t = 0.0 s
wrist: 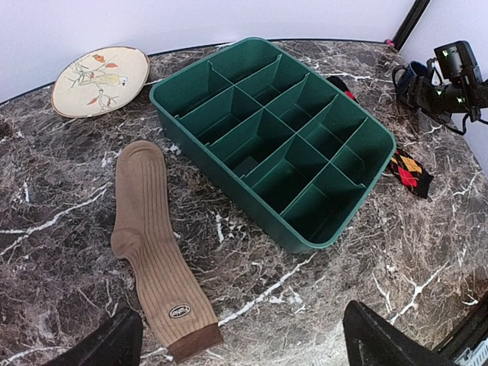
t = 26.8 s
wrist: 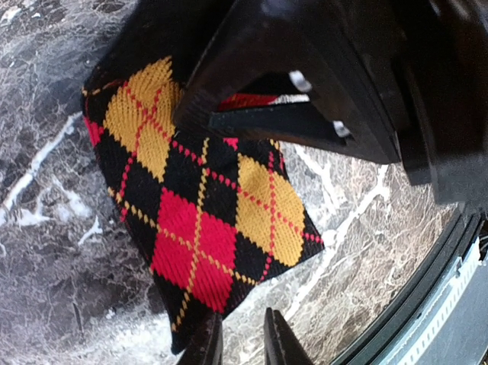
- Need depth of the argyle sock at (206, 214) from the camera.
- 13 centimetres.
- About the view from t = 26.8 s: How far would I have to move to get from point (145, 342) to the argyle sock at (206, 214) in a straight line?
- 8 centimetres.
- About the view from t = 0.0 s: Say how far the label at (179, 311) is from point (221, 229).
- 12 centimetres.
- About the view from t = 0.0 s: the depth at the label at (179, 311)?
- 29 centimetres.
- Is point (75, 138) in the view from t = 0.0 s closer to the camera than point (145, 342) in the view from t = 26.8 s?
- No.
